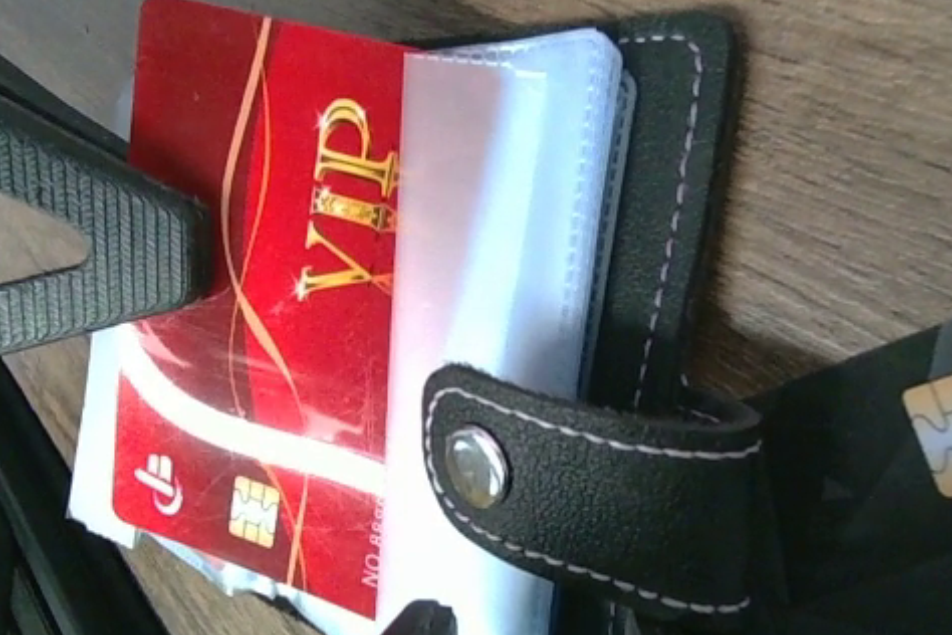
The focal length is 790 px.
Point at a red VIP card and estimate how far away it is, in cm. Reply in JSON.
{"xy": [266, 117], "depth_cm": 10.9}
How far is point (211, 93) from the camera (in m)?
0.11
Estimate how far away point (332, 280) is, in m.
0.11
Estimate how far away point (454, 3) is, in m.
0.12
